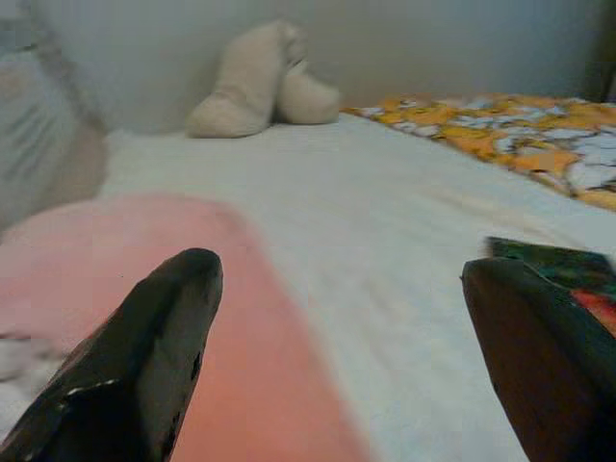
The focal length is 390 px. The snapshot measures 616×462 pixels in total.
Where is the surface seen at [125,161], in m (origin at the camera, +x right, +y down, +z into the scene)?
(-0.443, -0.169, 0.913)

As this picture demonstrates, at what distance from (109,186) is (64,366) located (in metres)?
0.810

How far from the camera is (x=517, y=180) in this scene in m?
0.737

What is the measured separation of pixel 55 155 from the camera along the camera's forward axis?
73.8 cm

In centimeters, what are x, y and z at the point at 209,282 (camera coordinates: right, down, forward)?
(-2.5, 1.2, 9.5)

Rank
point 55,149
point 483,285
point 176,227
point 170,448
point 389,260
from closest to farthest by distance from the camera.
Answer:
point 170,448 → point 483,285 → point 176,227 → point 389,260 → point 55,149

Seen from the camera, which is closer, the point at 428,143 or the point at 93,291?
the point at 93,291

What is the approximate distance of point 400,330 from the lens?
0.379 meters

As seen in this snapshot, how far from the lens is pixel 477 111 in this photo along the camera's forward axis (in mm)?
1265

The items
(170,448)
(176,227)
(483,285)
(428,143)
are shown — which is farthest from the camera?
(428,143)

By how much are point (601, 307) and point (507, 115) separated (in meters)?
0.936

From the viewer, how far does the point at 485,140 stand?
940 mm

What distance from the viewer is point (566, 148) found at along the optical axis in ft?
2.849

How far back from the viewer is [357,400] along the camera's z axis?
30.7 centimetres

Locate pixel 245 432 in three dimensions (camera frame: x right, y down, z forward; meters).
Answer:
(-0.031, 0.090, 0.176)

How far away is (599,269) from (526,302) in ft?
1.599

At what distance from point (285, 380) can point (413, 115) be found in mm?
1137

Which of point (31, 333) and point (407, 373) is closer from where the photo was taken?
point (31, 333)

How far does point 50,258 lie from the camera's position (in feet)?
0.823

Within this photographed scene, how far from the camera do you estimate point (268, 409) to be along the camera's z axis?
19.2 centimetres

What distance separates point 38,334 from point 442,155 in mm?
841

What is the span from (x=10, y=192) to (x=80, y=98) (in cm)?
67.1

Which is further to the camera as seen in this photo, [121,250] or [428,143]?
[428,143]
